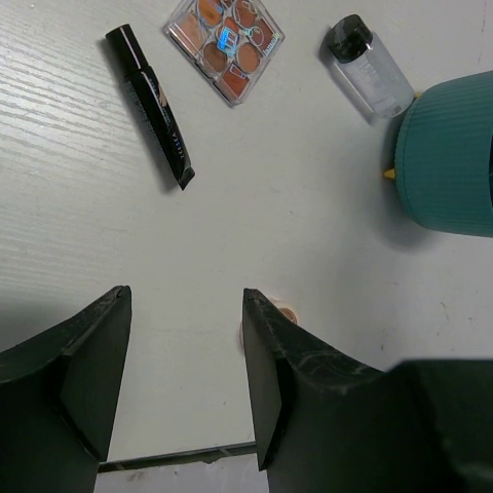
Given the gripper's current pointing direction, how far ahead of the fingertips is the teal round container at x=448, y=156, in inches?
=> 7.6 in
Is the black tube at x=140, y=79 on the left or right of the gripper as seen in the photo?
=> Left
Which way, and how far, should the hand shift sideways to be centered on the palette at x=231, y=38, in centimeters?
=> 2.5 cm to the right
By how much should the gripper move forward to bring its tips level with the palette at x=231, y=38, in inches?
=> 8.0 in
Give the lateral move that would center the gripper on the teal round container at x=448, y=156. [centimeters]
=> 21.2 cm to the right
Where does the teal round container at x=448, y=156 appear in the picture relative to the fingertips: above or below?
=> Above
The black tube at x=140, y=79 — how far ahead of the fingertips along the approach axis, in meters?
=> 0.140 m
